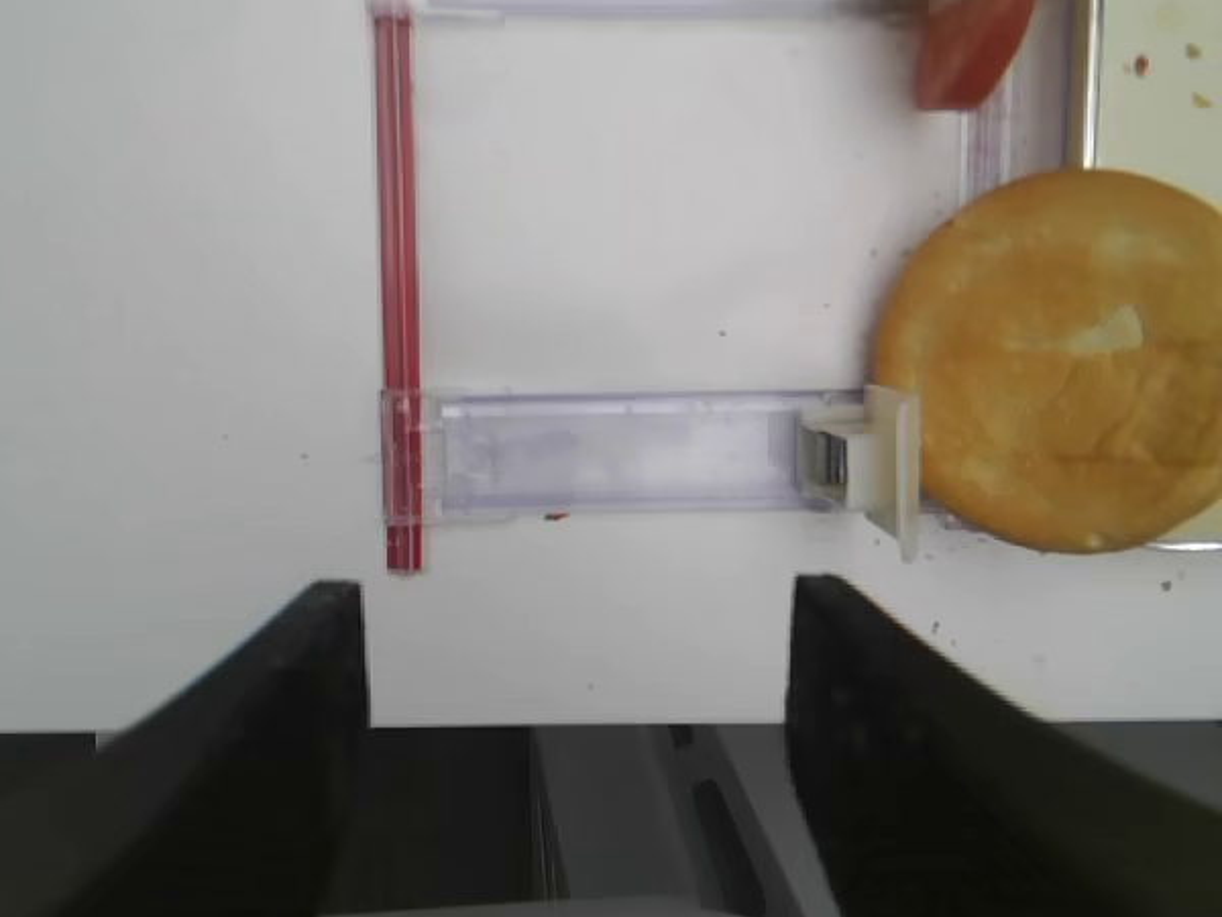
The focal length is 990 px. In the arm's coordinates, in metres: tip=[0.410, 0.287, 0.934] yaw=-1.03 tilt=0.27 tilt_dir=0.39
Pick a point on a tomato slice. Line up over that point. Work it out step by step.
Tomato slice: pixel (980, 17)
Where the gripper would land: (547, 452)
Error right in the picture ≈ 0.101 m
Error up in the picture ≈ 0.107 m
Picture right, in the arm's axes = (cos(yaw), sin(yaw)) = (cos(-1.03), sin(-1.03)) = (0.515, -0.857)
Picture up, in the arm's axes = (-sin(yaw), cos(yaw)) = (0.857, 0.515)
Move = error right · picture right + error up · picture up = 0.101 · (0.515, -0.857) + 0.107 · (0.857, 0.515) = (0.144, -0.031) m
Target = tip + move = (0.410, 0.287) + (0.144, -0.031) = (0.554, 0.256) m
Length of the move = √(0.144² + (-0.031)²) = 0.147 m
Already lined up (within 0.02 m)? 0.147 ≥ 0.02, so no
